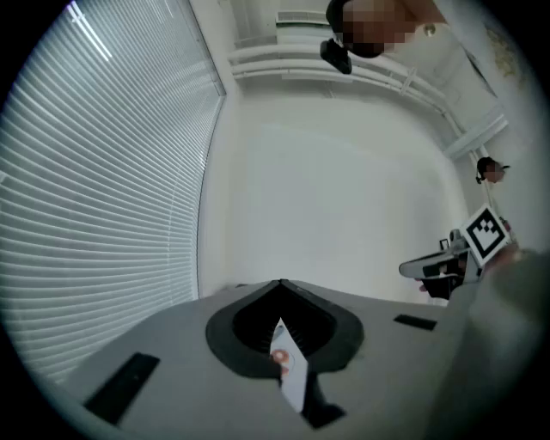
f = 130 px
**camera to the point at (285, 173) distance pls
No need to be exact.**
910 mm.

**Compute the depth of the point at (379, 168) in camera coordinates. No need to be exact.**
Maybe 837 mm.

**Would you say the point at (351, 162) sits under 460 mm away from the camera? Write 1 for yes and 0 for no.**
0

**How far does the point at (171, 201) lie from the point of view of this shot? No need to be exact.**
It's about 463 mm away.

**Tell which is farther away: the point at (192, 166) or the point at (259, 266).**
That's the point at (259, 266).

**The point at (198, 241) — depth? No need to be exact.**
Maybe 605 mm.

